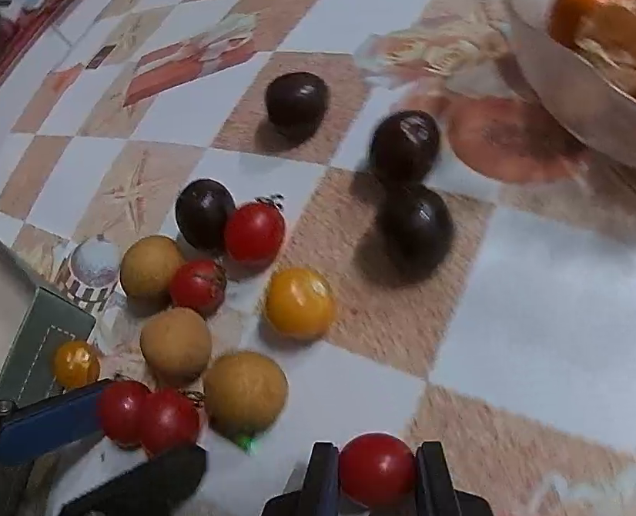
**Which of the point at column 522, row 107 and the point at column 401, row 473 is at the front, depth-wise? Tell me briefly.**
The point at column 401, row 473, it seems.

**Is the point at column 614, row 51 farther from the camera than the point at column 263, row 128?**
No

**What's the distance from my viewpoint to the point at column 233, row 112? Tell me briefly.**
I'd estimate 0.221 m.

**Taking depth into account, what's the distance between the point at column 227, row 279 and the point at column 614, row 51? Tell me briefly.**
approx 0.161 m

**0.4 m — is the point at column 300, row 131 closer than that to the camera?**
Yes

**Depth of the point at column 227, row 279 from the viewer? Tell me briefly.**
Maybe 0.177 m.

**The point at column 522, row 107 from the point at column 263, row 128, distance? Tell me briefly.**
Close to 0.110 m.

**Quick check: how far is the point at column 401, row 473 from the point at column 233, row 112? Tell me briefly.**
Somewhere around 0.180 m.

